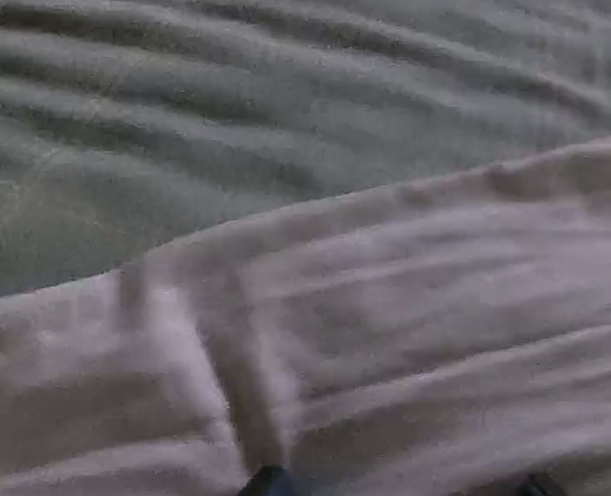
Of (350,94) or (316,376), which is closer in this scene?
(316,376)

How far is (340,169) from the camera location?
20.8 centimetres

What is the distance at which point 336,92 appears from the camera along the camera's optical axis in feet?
0.764

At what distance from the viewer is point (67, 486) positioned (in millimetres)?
141

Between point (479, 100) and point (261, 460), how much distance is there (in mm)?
157

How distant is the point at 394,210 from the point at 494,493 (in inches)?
3.32

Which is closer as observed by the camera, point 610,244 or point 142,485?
point 142,485

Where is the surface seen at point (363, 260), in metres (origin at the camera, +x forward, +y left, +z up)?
(0.175, -0.016, -0.003)

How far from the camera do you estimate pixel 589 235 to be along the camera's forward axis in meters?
0.175

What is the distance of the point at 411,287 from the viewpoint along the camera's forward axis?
0.535 ft

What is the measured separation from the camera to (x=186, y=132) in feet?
0.717

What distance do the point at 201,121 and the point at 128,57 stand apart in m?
0.054

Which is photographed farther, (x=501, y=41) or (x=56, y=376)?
(x=501, y=41)

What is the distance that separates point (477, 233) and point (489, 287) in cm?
1.9

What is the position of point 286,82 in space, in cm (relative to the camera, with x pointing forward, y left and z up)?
(23.7, 0.8, 6.2)

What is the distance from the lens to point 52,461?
0.144m

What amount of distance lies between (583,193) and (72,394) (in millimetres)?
156

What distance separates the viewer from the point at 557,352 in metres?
0.154

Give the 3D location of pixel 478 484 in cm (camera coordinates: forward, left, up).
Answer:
(13.8, -3.9, -5.4)

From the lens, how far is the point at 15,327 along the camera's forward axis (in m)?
0.157

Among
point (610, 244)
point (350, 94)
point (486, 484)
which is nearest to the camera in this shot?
point (486, 484)

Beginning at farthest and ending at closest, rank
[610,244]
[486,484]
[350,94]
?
[350,94] → [610,244] → [486,484]

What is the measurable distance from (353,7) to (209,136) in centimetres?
10.1
